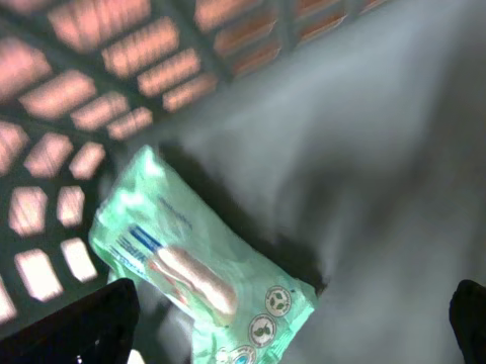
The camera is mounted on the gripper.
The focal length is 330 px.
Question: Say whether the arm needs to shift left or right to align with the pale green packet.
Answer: The pale green packet? left.

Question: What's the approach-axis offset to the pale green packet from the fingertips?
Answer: Roughly 53 mm.

